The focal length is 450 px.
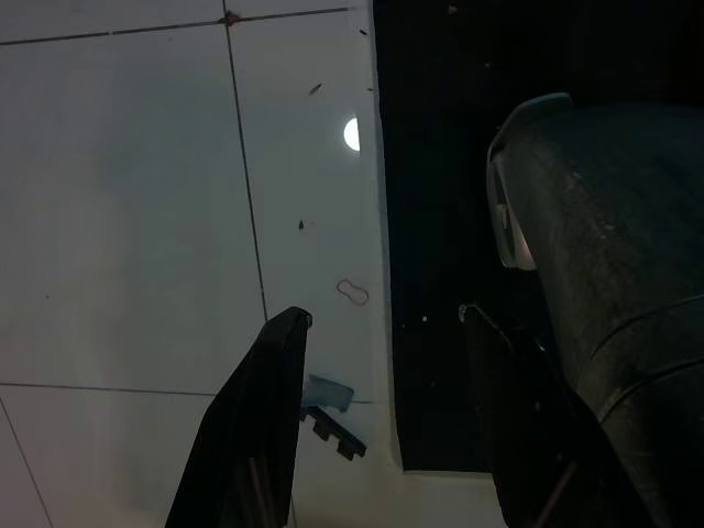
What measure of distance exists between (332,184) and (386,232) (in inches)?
4.07

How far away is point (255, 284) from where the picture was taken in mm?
709

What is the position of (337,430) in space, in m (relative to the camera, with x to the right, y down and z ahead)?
(-0.038, 0.290, 0.760)

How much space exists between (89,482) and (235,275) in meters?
0.549

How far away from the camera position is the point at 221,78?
60.0cm

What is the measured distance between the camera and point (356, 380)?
73.5cm

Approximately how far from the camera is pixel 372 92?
580 mm

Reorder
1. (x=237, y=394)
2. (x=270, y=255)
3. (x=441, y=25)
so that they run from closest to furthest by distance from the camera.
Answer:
(x=237, y=394) < (x=441, y=25) < (x=270, y=255)

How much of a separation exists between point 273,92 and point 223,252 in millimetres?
251

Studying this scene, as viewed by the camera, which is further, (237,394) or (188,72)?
(188,72)

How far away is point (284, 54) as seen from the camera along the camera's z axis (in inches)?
22.80

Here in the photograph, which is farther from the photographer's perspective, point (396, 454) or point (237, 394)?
point (396, 454)

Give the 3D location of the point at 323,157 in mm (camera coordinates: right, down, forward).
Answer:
(-49, -144, 621)

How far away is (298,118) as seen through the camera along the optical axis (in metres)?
0.607

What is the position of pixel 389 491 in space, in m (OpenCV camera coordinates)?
(0.056, 0.421, 0.809)

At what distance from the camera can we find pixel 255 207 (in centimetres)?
66.1

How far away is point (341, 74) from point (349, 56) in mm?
23

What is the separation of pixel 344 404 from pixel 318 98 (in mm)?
485

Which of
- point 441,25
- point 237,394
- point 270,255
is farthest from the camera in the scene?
point 270,255

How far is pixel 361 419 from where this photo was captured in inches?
30.03

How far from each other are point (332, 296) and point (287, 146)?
0.763ft

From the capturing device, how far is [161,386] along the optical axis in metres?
0.774
